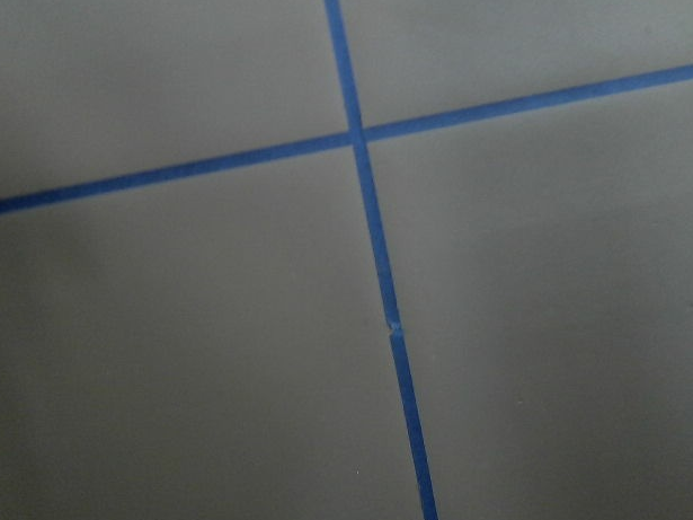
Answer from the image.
How far does the camera sit from the spot at [127, 87]? I need it in cm. Tell me briefly.
Close to 35.0 cm.

What's the distance from my viewpoint to the spot at [498, 442]? I need it in cm. Tell me briefly.
About 37.4 cm from the camera.

What's the 3D distance the spot at [127, 87] to the spot at [498, 442]? I need it in cm. Answer in a sentence.
The distance is about 35.5 cm.

From the camera, how far is the spot at [583, 270]? I need it in cm. Answer in a sentence.
Its depth is about 36.4 cm.

Say the depth of the spot at [21, 160]. I need it in cm. Tell me briefly.
Depth: 35.3 cm.

Determine whether the spot at [309, 55] is positioned at a distance of less than 50 cm from the camera. True or false?
True

What's the camera depth reading for the spot at [623, 326]? I need it in cm. Tell me briefly.
36.8 cm, roughly.

